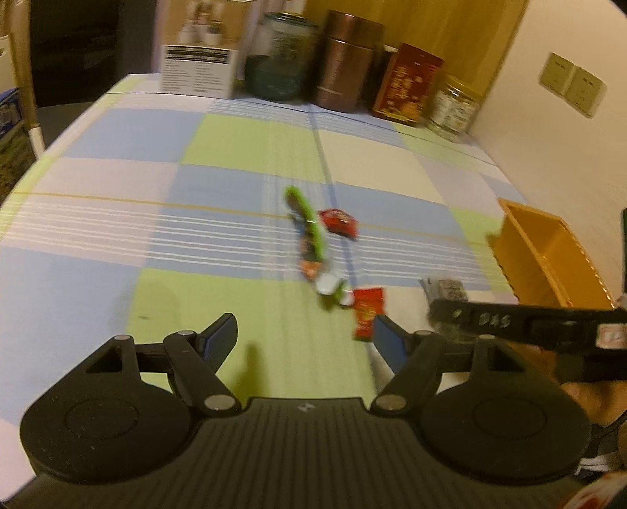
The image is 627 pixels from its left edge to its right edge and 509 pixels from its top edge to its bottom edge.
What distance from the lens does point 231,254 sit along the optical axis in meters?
0.237

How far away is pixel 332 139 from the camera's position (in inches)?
16.73

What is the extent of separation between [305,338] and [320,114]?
1.341ft

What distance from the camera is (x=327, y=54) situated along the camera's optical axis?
0.442 m

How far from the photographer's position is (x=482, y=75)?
0.542 m

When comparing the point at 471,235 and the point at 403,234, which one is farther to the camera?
the point at 471,235

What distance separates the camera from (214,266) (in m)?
0.225

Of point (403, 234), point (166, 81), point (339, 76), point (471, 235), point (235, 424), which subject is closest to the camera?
point (235, 424)

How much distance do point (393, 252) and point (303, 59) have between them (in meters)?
0.375

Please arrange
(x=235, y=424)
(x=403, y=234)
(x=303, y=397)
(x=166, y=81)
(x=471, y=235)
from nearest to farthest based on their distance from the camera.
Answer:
(x=235, y=424) → (x=303, y=397) → (x=403, y=234) → (x=471, y=235) → (x=166, y=81)

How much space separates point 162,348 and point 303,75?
51.3cm

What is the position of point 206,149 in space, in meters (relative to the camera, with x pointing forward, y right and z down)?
(0.330, -0.120, -0.120)

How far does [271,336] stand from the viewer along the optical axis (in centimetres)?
19.8

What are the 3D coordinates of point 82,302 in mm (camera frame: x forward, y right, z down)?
(169, -165, 41)

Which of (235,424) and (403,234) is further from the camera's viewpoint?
(403,234)

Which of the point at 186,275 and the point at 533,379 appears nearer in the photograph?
the point at 533,379

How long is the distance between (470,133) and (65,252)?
87.2 cm

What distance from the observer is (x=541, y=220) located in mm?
324

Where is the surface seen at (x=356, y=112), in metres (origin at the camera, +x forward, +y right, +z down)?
(0.531, 0.103, -0.269)

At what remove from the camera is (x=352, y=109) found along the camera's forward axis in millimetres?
521

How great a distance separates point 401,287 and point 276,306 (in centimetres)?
11.8

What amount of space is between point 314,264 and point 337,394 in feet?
0.327

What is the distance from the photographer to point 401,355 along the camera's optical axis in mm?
100
